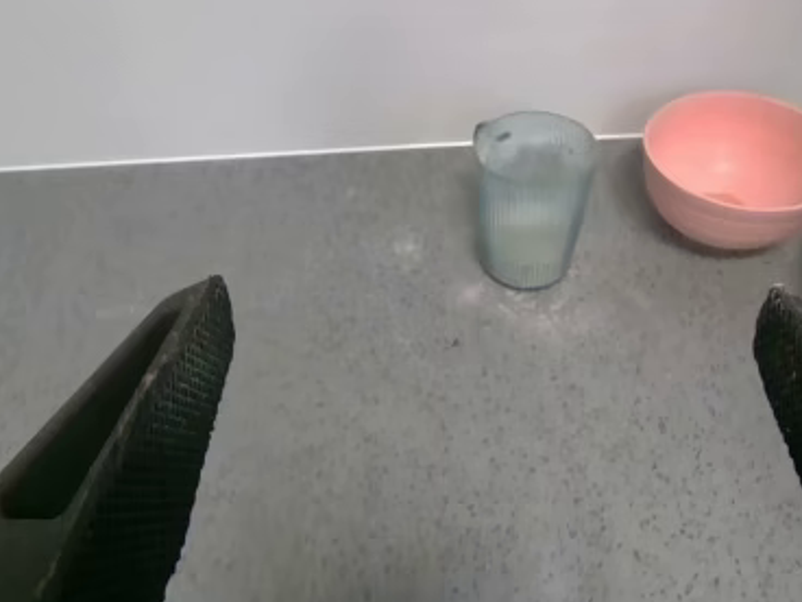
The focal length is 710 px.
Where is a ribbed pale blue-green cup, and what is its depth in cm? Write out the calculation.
Location: (535, 145)
Endpoints: (535, 112), (535, 286)
Apparent span = 286 − 112 = 174 px
Real span ≈ 12.6 cm
Depth = focal length × real span ÷ apparent span = 710 × 12.6 ÷ 174 = 51.4 cm
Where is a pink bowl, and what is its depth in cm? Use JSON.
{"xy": [742, 153], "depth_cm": 57.7}
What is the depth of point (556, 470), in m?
0.442
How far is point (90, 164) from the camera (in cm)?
66.8
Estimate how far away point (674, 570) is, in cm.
39.8
